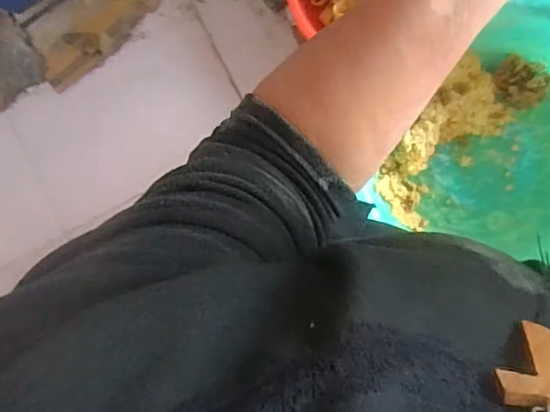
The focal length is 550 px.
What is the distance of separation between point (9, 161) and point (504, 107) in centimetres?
125.9

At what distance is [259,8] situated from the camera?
4.227 ft

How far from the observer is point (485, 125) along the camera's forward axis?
84.3 centimetres

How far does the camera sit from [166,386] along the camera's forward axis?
0.503 feet

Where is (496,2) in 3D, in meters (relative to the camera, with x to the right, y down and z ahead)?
(0.124, -0.115, 0.297)

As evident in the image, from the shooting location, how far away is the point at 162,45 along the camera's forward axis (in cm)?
137.6

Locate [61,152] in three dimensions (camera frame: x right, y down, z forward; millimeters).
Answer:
(-582, -151, 1474)

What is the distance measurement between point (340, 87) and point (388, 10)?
0.051 meters

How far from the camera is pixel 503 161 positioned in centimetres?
85.4

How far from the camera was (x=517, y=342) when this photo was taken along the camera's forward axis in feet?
0.675

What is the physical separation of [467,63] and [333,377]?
2.461ft

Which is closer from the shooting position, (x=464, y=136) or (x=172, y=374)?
(x=172, y=374)

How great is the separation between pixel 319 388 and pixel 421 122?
72.9 cm

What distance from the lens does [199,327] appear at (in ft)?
0.550

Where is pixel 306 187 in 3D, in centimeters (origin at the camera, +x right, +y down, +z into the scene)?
(1.8, -1.2, 32.1)

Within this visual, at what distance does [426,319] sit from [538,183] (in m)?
0.767

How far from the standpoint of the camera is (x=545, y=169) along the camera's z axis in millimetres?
862

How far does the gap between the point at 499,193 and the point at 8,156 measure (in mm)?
1248

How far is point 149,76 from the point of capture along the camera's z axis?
1.400 m
